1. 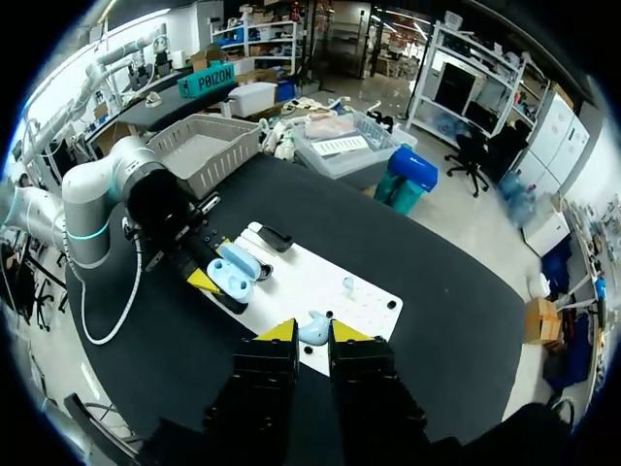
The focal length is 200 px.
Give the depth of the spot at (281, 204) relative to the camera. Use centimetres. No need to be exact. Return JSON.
{"result_cm": 40}

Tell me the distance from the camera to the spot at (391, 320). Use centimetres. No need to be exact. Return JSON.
{"result_cm": 29}

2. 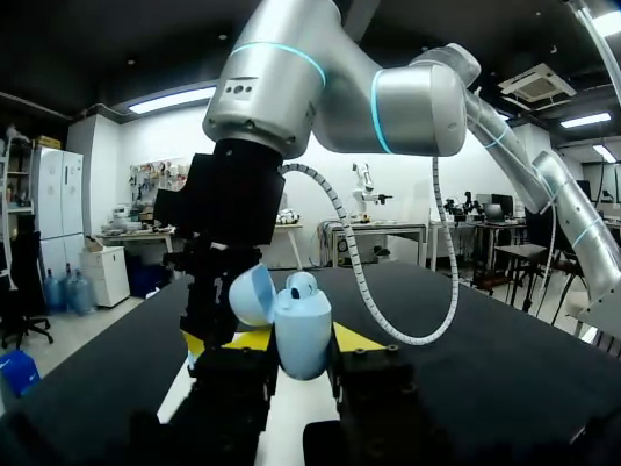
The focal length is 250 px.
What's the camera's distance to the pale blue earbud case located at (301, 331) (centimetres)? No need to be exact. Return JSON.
{"result_cm": 10}

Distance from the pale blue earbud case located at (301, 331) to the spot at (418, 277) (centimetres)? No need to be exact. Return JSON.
{"result_cm": 54}

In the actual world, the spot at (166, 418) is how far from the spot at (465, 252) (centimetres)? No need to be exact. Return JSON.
{"result_cm": 398}

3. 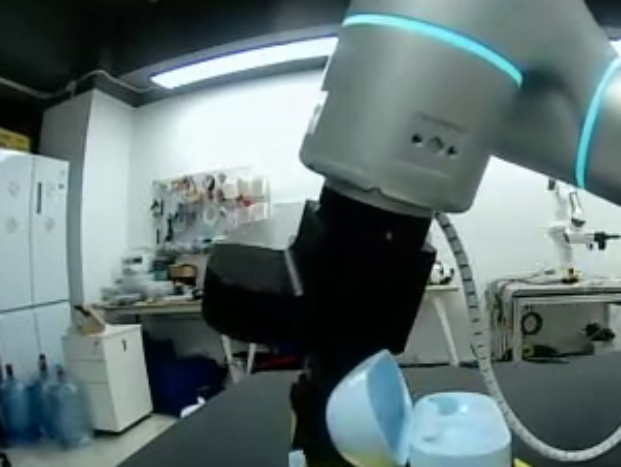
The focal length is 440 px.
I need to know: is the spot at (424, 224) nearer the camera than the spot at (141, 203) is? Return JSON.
{"result": true}

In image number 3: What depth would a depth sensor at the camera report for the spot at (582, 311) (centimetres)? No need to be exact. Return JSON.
{"result_cm": 262}

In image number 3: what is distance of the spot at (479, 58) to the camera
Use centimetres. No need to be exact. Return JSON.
{"result_cm": 17}

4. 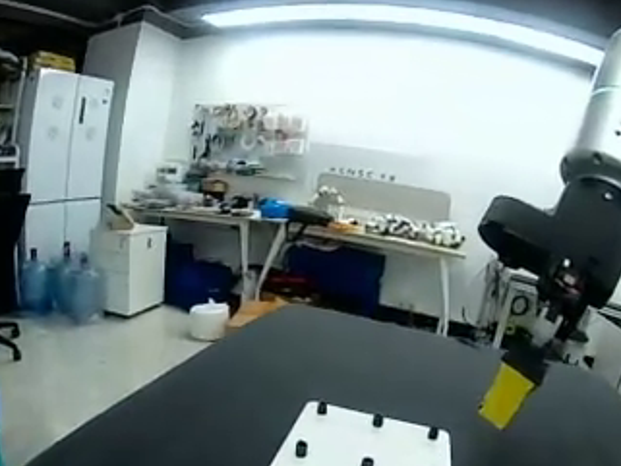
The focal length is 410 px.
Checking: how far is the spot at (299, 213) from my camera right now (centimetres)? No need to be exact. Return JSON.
{"result_cm": 275}

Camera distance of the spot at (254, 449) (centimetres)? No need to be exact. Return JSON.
{"result_cm": 33}

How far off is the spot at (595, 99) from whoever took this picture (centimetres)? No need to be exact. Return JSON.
{"result_cm": 26}

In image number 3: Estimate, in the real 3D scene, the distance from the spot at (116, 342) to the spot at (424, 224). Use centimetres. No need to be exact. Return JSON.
{"result_cm": 270}

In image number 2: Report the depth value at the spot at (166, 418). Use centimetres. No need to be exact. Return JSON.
{"result_cm": 14}

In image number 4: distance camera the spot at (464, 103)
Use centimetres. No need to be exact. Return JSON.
{"result_cm": 296}

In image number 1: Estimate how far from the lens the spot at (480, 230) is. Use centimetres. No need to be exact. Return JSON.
{"result_cm": 145}

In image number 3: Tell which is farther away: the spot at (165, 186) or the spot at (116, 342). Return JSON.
{"result": "spot at (165, 186)"}

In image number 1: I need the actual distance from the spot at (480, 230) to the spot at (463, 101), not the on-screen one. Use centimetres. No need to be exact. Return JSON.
{"result_cm": 169}

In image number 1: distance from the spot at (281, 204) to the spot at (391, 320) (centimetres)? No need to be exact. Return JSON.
{"result_cm": 30}

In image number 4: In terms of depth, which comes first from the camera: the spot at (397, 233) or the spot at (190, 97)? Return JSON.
{"result": "spot at (397, 233)"}

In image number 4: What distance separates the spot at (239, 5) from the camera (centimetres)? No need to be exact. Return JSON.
{"result_cm": 317}

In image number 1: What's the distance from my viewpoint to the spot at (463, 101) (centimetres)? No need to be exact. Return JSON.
{"result_cm": 158}

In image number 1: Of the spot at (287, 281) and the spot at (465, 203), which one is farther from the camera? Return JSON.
{"result": "spot at (465, 203)"}

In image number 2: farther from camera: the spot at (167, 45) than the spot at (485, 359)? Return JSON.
{"result": true}

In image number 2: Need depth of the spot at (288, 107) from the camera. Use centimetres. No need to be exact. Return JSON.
{"result_cm": 16}

